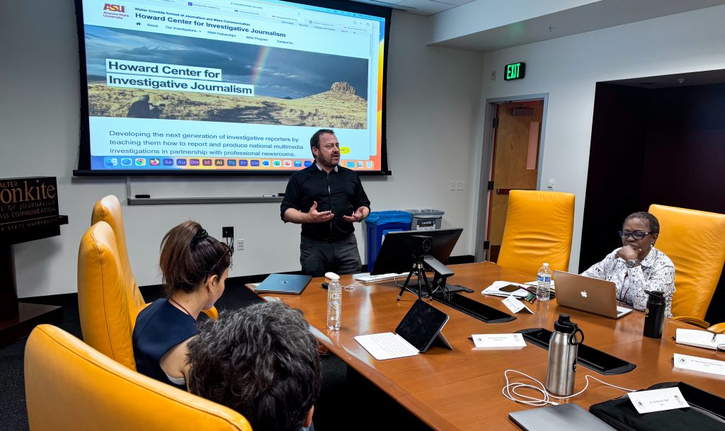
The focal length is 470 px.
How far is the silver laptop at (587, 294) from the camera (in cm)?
218.2
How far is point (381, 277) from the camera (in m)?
2.707
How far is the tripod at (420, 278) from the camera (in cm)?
239.8
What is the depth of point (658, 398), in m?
1.359
